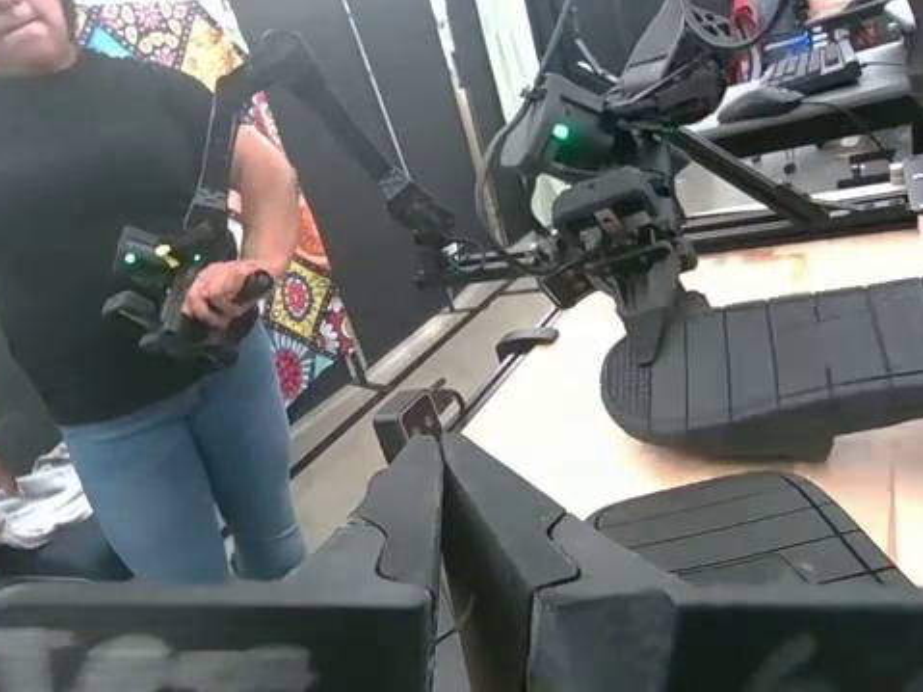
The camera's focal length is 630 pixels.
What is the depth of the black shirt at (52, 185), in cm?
74.2
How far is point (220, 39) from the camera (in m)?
2.26
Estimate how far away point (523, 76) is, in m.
3.50
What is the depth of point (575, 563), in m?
0.06
